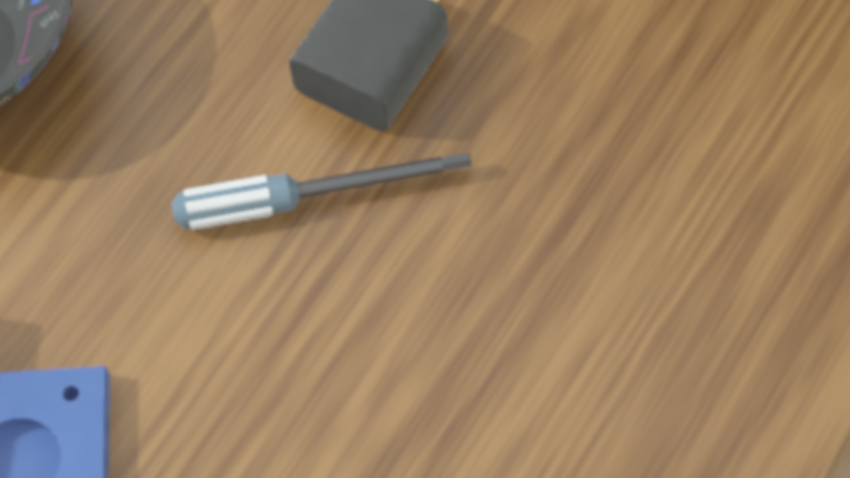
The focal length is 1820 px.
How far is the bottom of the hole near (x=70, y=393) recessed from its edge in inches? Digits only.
0.2
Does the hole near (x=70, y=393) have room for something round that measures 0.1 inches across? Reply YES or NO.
YES.
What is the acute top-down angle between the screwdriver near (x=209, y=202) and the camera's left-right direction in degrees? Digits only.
11
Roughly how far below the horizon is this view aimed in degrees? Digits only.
63
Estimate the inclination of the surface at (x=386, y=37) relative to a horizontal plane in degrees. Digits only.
0
